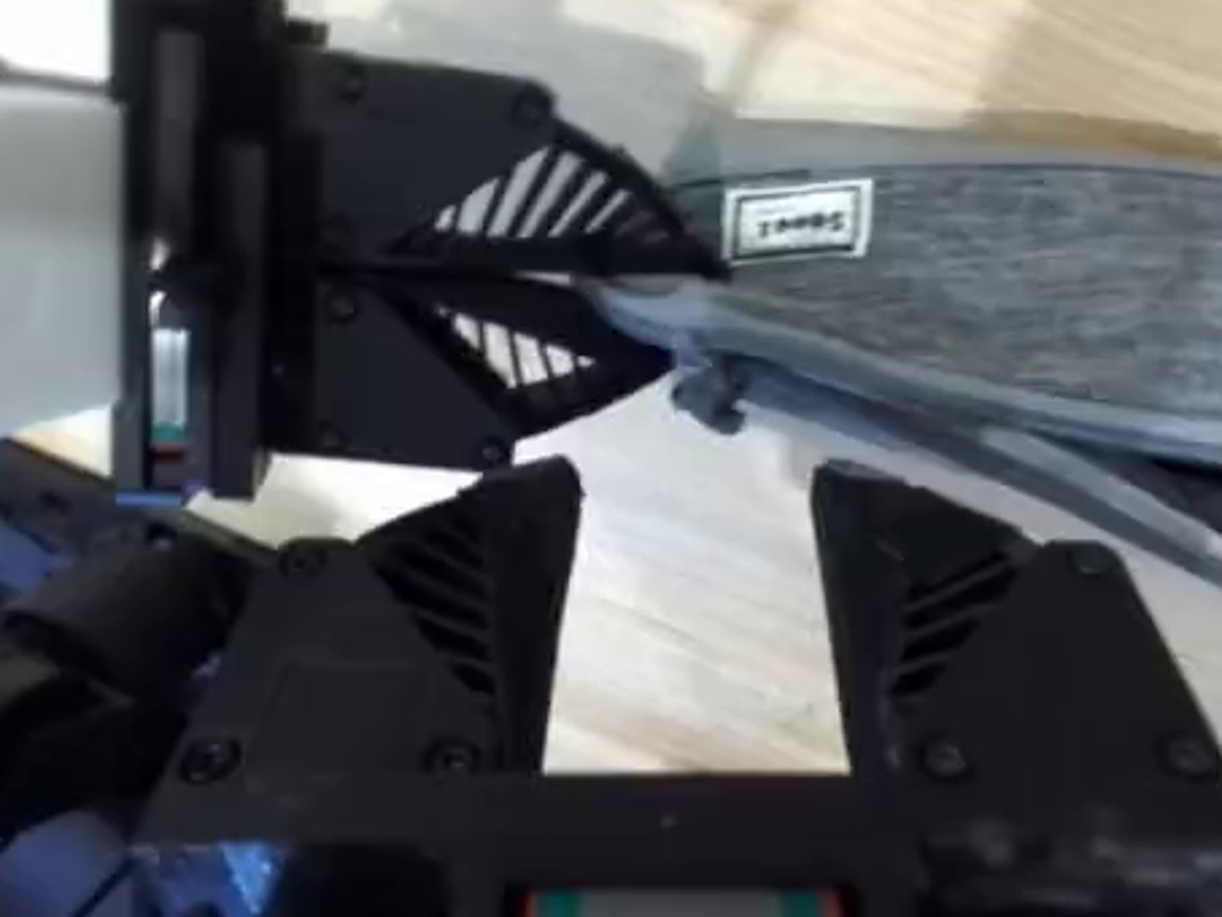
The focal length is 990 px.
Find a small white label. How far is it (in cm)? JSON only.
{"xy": [789, 219], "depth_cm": 24.2}
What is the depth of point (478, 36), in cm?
29.0
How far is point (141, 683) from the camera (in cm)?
34.8
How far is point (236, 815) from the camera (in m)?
0.10
